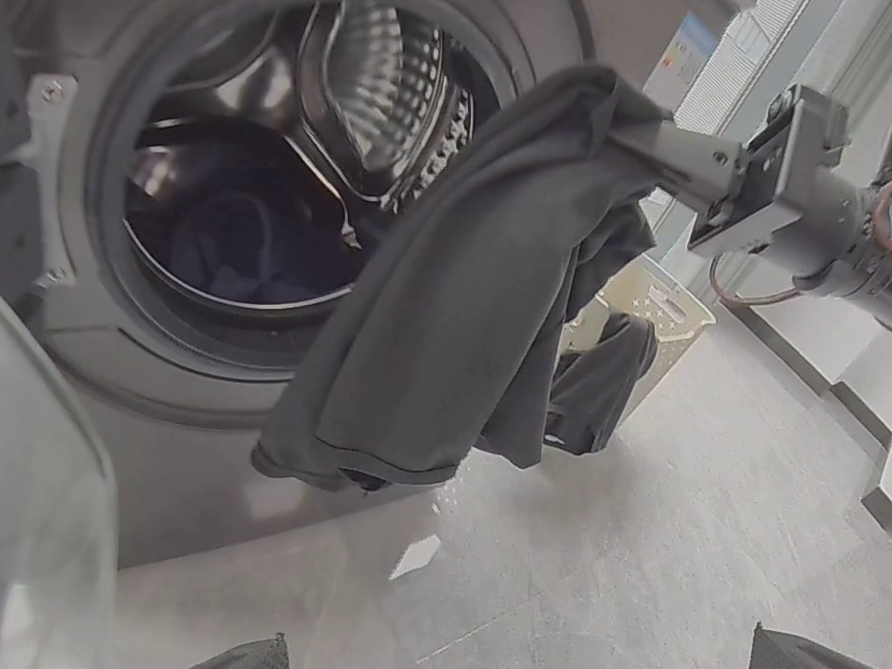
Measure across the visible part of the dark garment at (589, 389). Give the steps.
Physical size ≈ 24.4 cm
Edge pixels: (557, 446), (632, 315)
Size in pixels = √((632 - 557)² + (446 - 315)²) = 151 px
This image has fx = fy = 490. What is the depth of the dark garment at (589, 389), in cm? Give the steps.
Depth = focal length · physical size / size in pixels = 490 · 24.4 / 151 = 79.2 cm
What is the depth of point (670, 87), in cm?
39.1
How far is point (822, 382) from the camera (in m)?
2.171
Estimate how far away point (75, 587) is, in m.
0.385
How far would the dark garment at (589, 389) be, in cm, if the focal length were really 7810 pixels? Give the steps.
Depth = focal length · physical size / size in pixels = 7810 · 24.4 / 151 = 1262.0 cm
